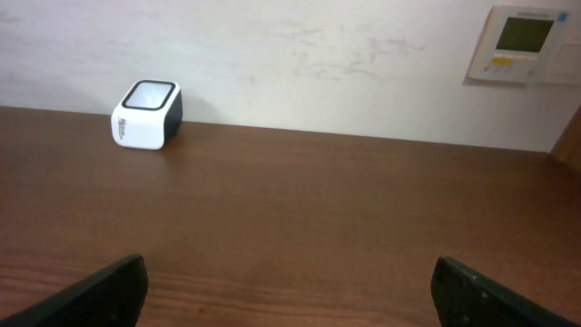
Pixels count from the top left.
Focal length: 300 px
Query: Estimate how far from the lens the point at (379,163) is.
A) 53.3 centimeters B) 30.3 centimeters
Result: A
Query: Estimate how far from the lens the point at (485,26) is.
A) 32.7 centimeters B) 52.3 centimeters C) 83.5 centimeters
Result: B
Query: Guess how far the point at (404,277) is from the lens.
A) 31.0 centimeters B) 19.5 centimeters
Result: A
Query: Distance to the point at (575,141) exceeds distance to the point at (368,304) by how much?
A) 30.9 centimeters B) 61.4 centimeters C) 122.0 centimeters
Result: A
Query: Would you say the point at (186,58) sits under 76 centimeters away from the camera?
A) No B) Yes
Result: B
Query: distance camera the point at (346,273)
A) 65.6 centimeters B) 30.9 centimeters C) 139.1 centimeters
Result: B
